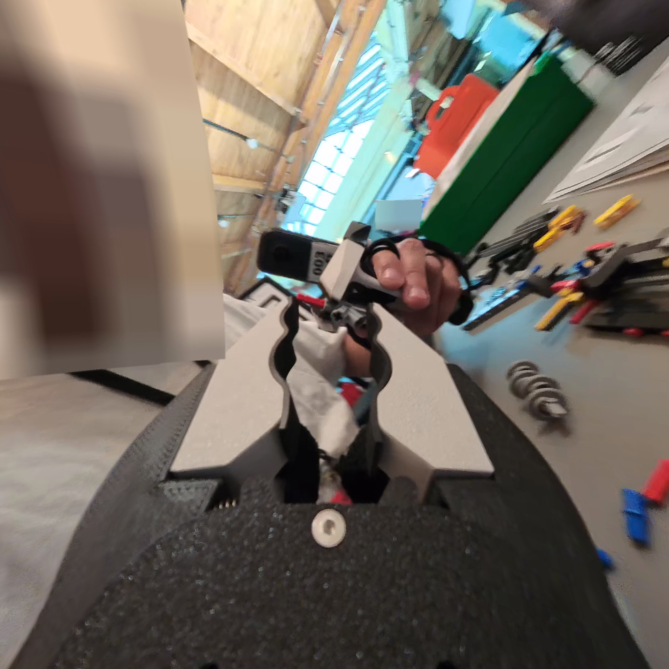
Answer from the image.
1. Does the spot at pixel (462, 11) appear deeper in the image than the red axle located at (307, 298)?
Yes
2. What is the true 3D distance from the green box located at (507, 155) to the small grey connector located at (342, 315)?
About 490 millimeters
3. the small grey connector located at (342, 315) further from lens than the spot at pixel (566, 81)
No
